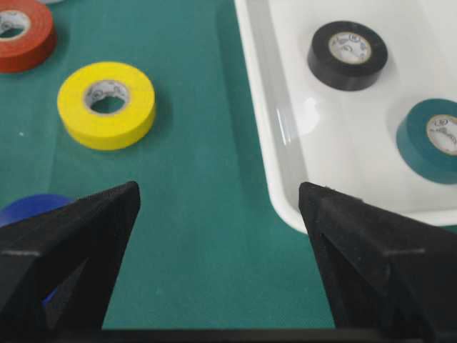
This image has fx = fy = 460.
Between the black tape roll and the yellow tape, the one more in the foreground is the yellow tape.
Side to side, the width of the black tape roll is about 6.4 centimeters.
The breadth of the yellow tape is about 7.2 centimeters.
